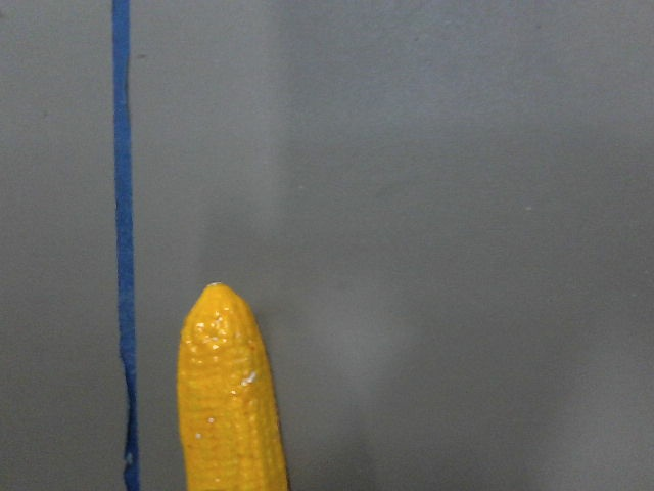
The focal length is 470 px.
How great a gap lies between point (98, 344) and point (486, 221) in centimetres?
21.2

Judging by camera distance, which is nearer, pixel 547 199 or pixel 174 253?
pixel 547 199

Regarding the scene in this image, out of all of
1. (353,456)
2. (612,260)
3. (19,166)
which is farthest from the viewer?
(19,166)

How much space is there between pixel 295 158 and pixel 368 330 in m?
0.09

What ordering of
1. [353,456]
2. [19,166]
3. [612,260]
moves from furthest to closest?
[19,166], [353,456], [612,260]

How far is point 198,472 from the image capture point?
0.20 meters

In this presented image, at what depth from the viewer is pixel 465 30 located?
218mm

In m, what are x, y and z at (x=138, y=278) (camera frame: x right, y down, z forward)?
(-0.101, 0.018, 0.251)

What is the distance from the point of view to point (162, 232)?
0.813 ft

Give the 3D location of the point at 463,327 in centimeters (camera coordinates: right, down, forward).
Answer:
(6.4, 4.0, 22.5)

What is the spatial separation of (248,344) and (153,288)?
0.07m

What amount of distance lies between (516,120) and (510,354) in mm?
109

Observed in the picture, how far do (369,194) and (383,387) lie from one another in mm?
95

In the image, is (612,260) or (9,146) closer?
(612,260)

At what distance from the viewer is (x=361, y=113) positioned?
22.8cm

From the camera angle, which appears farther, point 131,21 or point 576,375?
point 131,21

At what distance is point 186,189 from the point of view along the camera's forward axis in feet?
0.80

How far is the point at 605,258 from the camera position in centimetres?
21.3

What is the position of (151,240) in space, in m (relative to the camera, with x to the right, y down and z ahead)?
(-0.093, -0.002, 0.249)

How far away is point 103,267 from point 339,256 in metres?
0.13

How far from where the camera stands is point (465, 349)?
225 millimetres

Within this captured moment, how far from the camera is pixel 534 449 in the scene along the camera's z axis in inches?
8.74

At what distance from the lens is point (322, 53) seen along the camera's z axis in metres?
0.23
